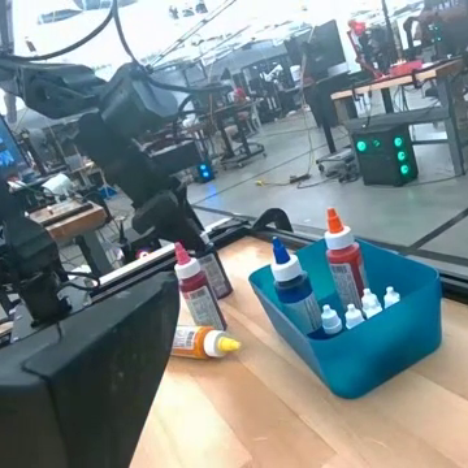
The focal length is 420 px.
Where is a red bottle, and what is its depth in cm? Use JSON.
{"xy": [345, 258], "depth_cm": 38.5}
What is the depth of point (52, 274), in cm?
66.7
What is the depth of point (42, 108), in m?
0.490
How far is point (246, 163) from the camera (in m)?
4.575
